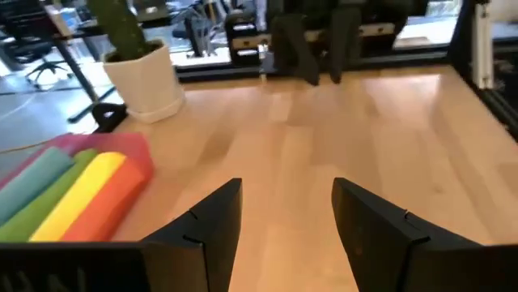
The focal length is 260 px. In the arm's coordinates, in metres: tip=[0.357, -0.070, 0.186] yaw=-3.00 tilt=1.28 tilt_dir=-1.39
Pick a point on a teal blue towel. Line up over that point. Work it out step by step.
Teal blue towel: pixel (51, 165)
Going straight down, the gripper lands: below the image
Gap right in the image ≈ -0.348 m
Gap up in the image ≈ 0.223 m
Image right, in the arm's axes = (cos(yaw), sin(yaw)) = (cos(-3.00), sin(-3.00)) = (-0.990, -0.141)
Image up, in the arm's axes = (-sin(yaw), cos(yaw)) = (0.141, -0.990)
Move = gap right × image right + gap up × image up = -0.348 × (-0.990, -0.141) + 0.223 × (0.141, -0.990) = (0.376, -0.172) m
Goal = tip + move = (0.357, -0.070) + (0.376, -0.172) = (0.733, -0.242) m
Length of the move = √(0.376² + (-0.172)²) = 0.413 m
Lined up before moving (within 0.02 m)? 0.413 ≥ 0.02, so no
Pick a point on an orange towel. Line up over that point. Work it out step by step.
Orange towel: pixel (94, 226)
Going straight down, the gripper lands: below the image
Gap right in the image ≈ -0.240 m
Gap up in the image ≈ 0.124 m
Image right, in the arm's axes = (cos(yaw), sin(yaw)) = (cos(-3.00), sin(-3.00)) = (-0.990, -0.141)
Image up, in the arm's axes = (-sin(yaw), cos(yaw)) = (0.141, -0.990)
Move = gap right × image right + gap up × image up = -0.240 × (-0.990, -0.141) + 0.124 × (0.141, -0.990) = (0.255, -0.089) m
Goal = tip + move = (0.357, -0.070) + (0.255, -0.089) = (0.612, -0.159) m
Length of the move = √(0.255² + (-0.089)²) = 0.270 m
Lined up before moving (within 0.02 m)? 0.270 ≥ 0.02, so no
